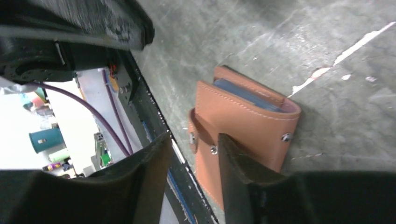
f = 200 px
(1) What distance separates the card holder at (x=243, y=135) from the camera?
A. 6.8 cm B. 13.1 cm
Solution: B
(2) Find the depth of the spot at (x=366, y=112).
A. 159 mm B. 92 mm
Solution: B
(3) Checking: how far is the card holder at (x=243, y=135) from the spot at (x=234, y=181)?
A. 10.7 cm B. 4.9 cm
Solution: B
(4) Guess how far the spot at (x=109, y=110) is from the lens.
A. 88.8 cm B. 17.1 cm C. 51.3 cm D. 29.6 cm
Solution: C
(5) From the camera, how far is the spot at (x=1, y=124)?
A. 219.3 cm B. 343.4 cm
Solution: A
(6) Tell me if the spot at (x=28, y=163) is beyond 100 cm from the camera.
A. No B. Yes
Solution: B
